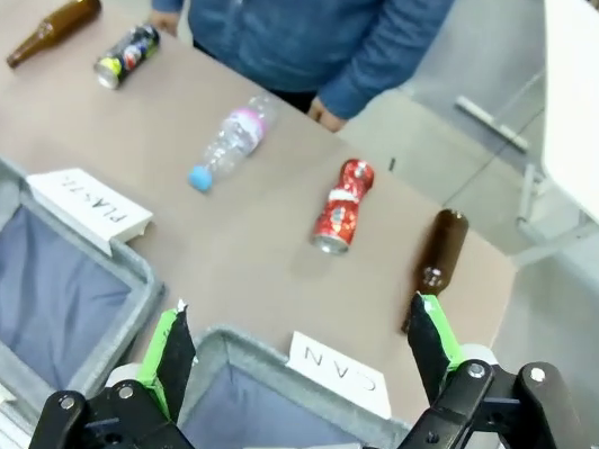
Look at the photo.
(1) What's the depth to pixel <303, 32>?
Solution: approximately 23.4 in
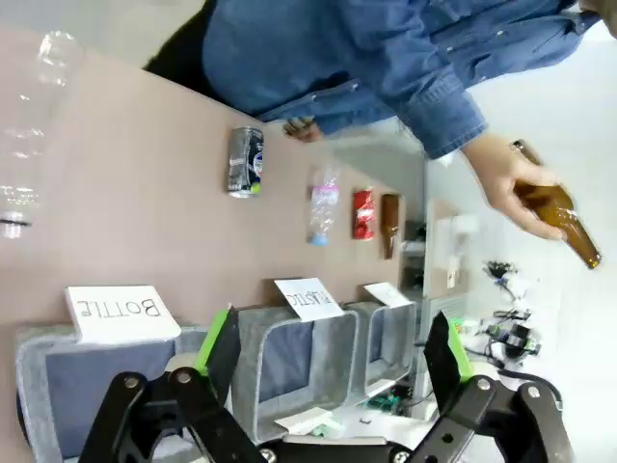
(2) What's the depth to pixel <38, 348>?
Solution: approximately 12.5 in
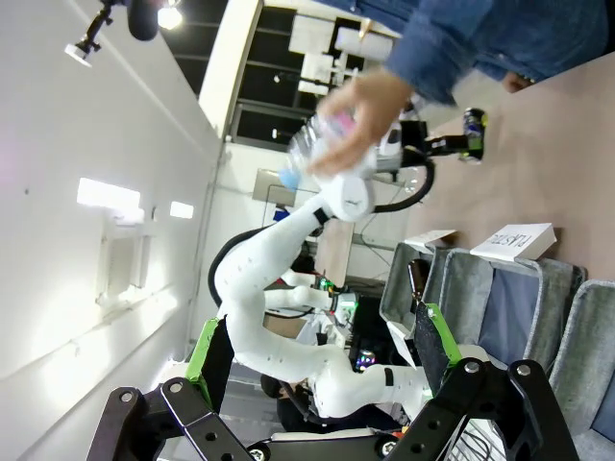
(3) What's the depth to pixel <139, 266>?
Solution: approximately 121.1 in
